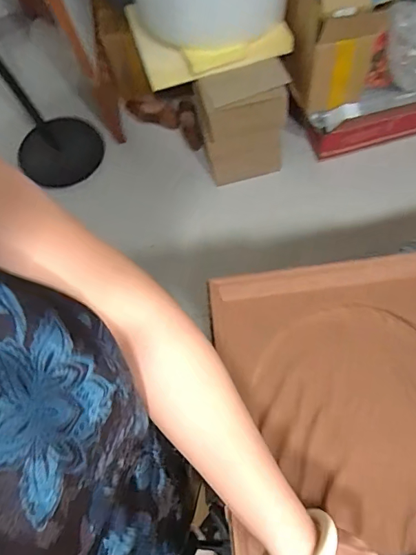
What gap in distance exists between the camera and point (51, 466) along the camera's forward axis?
7.88 inches

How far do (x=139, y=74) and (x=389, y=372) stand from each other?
1.427m

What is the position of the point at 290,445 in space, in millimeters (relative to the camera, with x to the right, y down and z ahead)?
(109, 222, 508)

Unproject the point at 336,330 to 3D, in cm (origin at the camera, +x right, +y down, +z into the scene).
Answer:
(18.4, 7.7, 55.7)

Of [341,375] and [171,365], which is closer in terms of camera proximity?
[171,365]

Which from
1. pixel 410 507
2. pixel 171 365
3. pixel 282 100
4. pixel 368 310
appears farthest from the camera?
pixel 282 100

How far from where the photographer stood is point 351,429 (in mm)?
506

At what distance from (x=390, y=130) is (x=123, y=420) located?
1416mm

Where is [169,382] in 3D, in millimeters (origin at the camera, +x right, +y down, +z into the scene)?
(-28, 83, 321)

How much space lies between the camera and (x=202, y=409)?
0.321m

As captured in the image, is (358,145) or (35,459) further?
(358,145)

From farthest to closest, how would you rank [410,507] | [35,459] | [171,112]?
[171,112] > [410,507] > [35,459]

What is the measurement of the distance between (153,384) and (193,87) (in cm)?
116.0

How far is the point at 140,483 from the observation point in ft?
1.115

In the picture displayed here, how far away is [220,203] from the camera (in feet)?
5.991

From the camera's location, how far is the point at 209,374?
32.1 centimetres

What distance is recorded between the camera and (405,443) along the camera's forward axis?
0.489 m

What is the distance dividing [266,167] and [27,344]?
134.9 cm

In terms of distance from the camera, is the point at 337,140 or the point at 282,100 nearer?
the point at 282,100

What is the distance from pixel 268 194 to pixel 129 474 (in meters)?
1.541

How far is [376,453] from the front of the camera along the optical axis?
49.0 centimetres

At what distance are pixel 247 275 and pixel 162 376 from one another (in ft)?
0.777

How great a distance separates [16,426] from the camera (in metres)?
0.188
